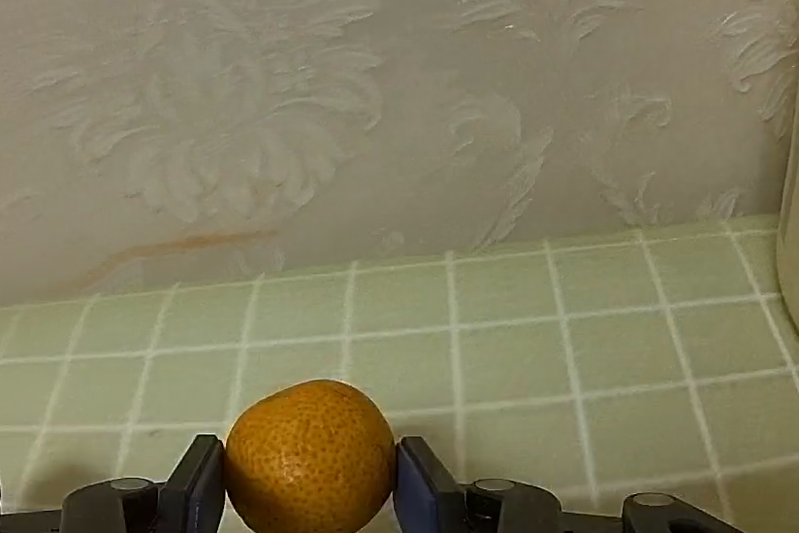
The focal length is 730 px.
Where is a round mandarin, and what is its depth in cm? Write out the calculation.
Location: (308, 459)
Edges: (233, 503), (388, 426)
Apparent size = sqrt((388 - 233)^2 + (503 - 426)^2) = 173 px
Physical size ≈ 3.2 cm
Depth = focal length * physical size / apparent size = 730 * 3.2 / 173 = 13.5 cm
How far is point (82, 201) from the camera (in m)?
0.304
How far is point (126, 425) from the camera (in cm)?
24.7
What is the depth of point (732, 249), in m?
0.242
